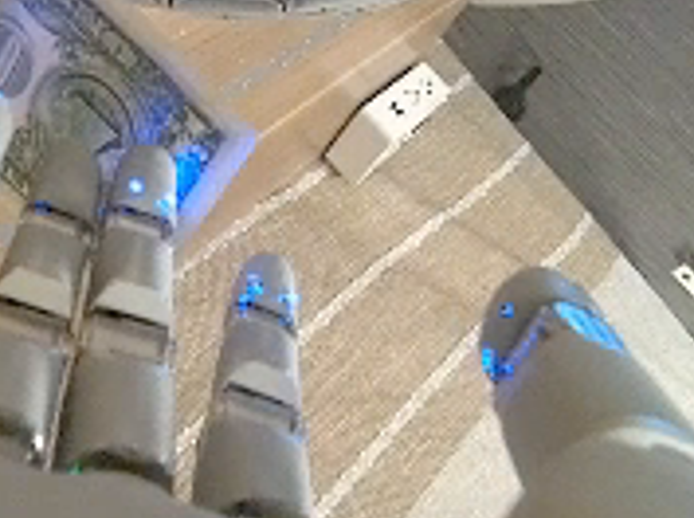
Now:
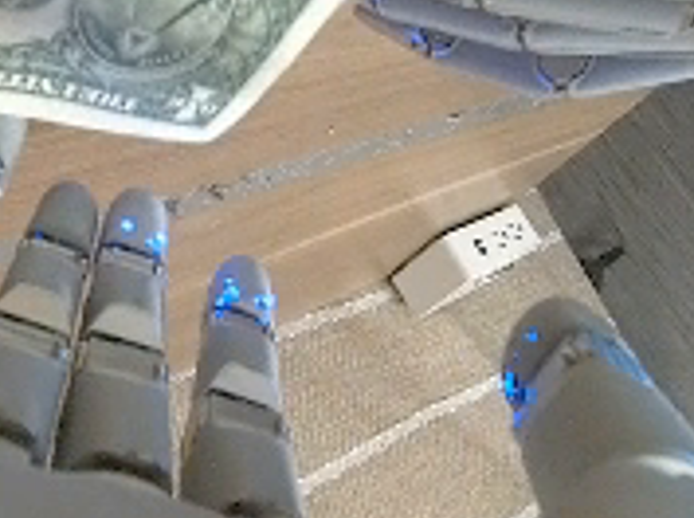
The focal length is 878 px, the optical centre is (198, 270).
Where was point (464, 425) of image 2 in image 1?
[413, 268]
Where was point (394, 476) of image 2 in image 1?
[357, 328]
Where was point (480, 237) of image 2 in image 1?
[395, 100]
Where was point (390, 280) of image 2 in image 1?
[324, 157]
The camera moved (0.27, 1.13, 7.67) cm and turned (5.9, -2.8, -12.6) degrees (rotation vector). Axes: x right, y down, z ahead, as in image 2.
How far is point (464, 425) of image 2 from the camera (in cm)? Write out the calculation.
Match in image 1: (413, 268)
Lens distortion: small, but non-square pixels can throw off triangulation
Estimated depth ≈ 76.2 cm
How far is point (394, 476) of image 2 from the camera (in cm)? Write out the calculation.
Match in image 1: (357, 328)
Lens distortion: small, but non-square pixels can throw off triangulation
Estimated depth ≈ 70.4 cm
